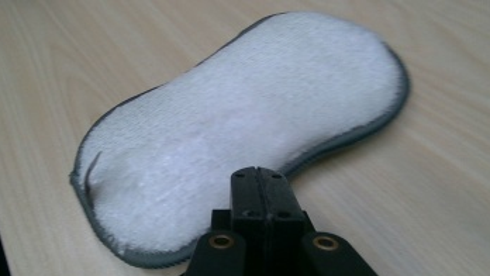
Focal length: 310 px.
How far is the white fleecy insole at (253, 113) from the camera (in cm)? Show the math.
Actual span ≈ 16.6 cm
Edge pixels: (92, 221), (373, 33)
Span in pixels = √((373 - 92)² + (221 - 33)²) = 338 px
Distance = focal length × actual span / span in pixels = 310 × 16.6 / 338 = 15.2 cm
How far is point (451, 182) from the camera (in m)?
0.130
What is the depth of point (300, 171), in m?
0.144
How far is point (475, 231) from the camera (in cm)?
12.0
